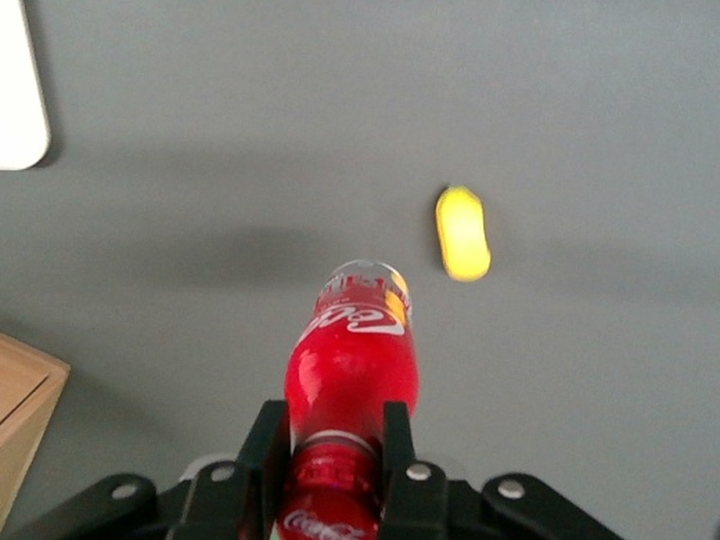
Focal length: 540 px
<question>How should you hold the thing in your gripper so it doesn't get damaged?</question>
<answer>Firmly, but without squeezing too hard.</answer>
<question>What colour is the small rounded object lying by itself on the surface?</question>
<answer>It is yellow.</answer>
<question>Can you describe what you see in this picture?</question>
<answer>A black gripper holds a red Coca-Cola bottle above a grey surface, with a small yellow object nearby, a wooden item at the left edge and part of a white object in the upper left corner.</answer>
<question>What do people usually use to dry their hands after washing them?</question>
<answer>A towel.</answer>
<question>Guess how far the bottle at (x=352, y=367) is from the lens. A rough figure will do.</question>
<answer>About 17 cm</answer>
